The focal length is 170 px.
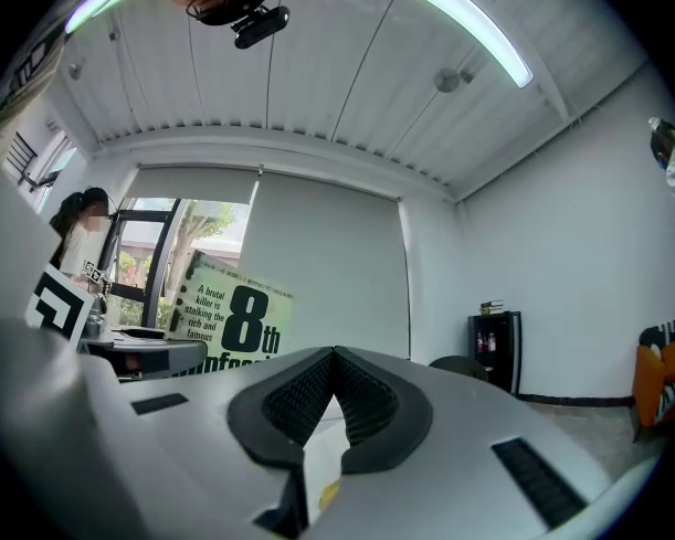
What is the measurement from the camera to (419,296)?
5.352ft

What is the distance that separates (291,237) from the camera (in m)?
1.51

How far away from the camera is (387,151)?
1.71 meters

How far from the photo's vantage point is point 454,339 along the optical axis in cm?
155.8

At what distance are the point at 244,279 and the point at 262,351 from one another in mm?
116

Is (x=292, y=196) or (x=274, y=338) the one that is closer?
(x=274, y=338)

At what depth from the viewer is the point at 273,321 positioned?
0.25m

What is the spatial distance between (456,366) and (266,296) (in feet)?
5.94

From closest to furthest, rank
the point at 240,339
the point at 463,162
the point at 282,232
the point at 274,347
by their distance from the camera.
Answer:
the point at 240,339, the point at 274,347, the point at 282,232, the point at 463,162

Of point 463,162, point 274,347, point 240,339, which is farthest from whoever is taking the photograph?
point 463,162

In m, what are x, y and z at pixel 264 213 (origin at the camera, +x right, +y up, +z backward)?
(-0.703, 0.543, -1.482)

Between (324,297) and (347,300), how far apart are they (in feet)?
0.73

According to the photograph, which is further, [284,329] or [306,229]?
[306,229]

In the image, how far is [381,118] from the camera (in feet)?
4.27

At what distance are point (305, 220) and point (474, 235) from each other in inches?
89.19

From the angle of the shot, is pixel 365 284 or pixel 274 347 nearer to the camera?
pixel 274 347

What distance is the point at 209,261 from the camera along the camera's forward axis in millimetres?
172

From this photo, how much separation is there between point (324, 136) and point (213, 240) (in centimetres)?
161.1

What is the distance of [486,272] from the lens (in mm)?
1743

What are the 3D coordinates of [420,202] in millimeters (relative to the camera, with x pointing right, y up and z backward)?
(1062, 857, -1921)

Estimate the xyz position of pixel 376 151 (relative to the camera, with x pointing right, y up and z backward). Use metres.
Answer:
(0.470, 1.416, -1.723)

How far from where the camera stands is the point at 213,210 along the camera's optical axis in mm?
1453

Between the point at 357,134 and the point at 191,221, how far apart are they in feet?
6.57
